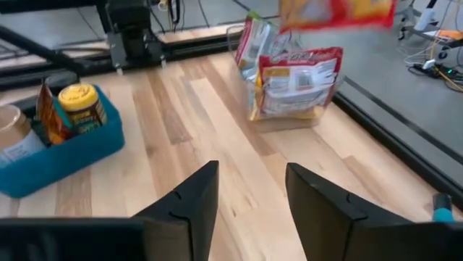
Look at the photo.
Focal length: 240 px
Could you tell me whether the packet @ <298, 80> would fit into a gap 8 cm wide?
No.
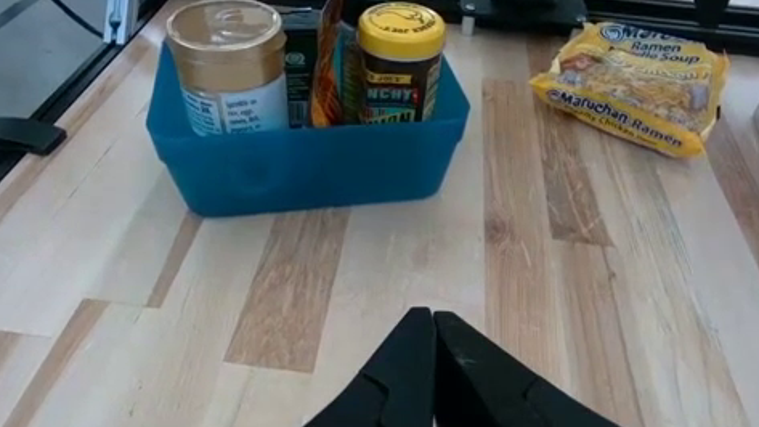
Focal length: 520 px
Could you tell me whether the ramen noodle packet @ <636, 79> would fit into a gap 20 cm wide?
Yes.
